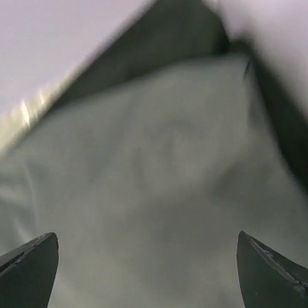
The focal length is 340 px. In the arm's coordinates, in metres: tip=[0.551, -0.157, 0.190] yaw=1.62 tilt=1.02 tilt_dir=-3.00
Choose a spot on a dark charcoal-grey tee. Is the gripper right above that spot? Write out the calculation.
Dark charcoal-grey tee: pixel (159, 211)
Where the gripper would land: (166, 244)
Gap right in the picture ≈ -0.005 m
Gap up in the picture ≈ 0.021 m
Picture right, in the arm's axes = (cos(yaw), sin(yaw)) = (cos(1.62), sin(1.62)) = (-0.049, 0.999)
Picture up, in the arm's axes = (-sin(yaw), cos(yaw)) = (-0.999, -0.049)
Move = gap right · picture right + gap up · picture up = -0.005 · (-0.049, 0.999) + 0.021 · (-0.999, -0.049) = (-0.021, -0.006) m
Target = tip + move = (0.551, -0.157) + (-0.021, -0.006) = (0.530, -0.163) m
Distance to move = √((-0.021)² + (-0.006)²) = 0.022 m
Lined up (within 0.02 m)? 0.022 ≥ 0.02, so no
